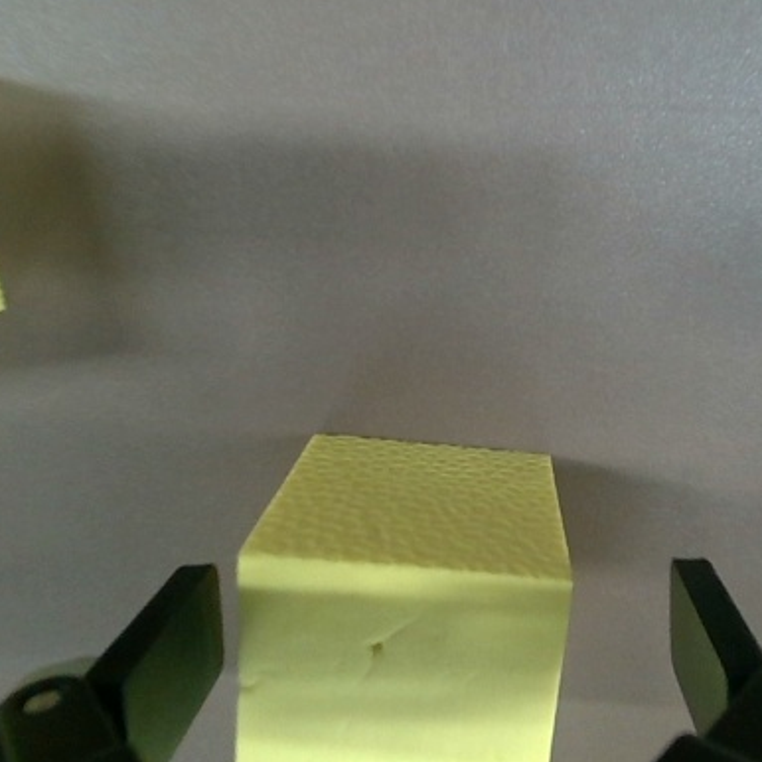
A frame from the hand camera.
**i need the depth for the yellow block at x=407, y=618**
0.127 m

**The yellow block at x=407, y=618 sideways from the fingers: how far?**
left 0.004 m

